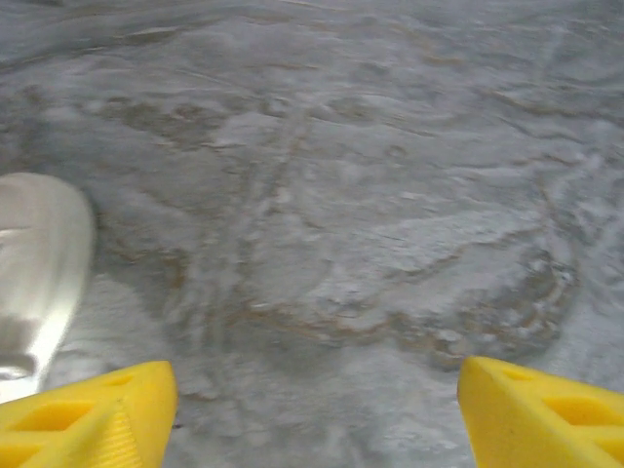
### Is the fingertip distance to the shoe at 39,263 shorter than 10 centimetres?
No

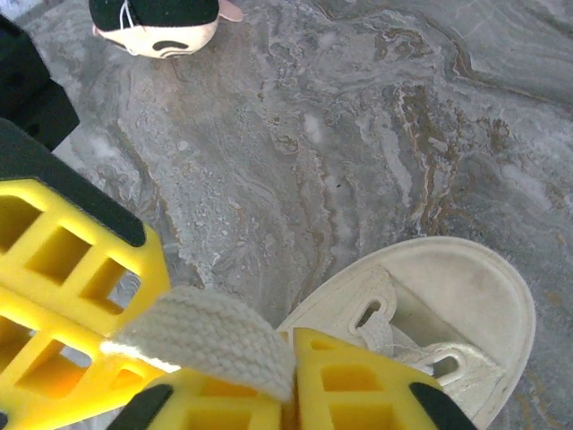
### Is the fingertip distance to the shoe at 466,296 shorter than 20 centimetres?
Yes

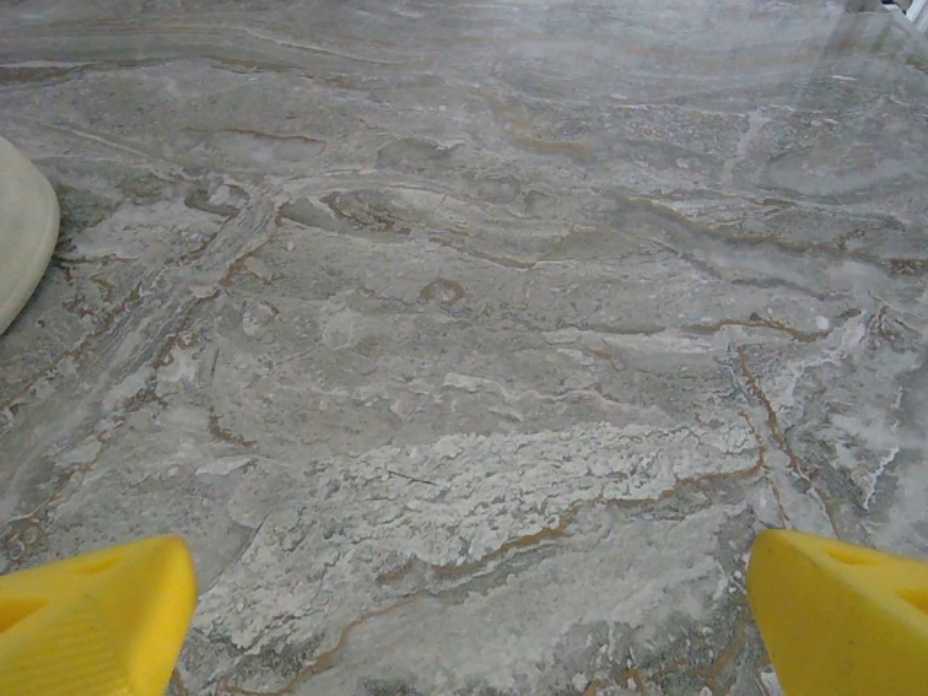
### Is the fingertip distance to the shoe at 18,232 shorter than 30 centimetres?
Yes

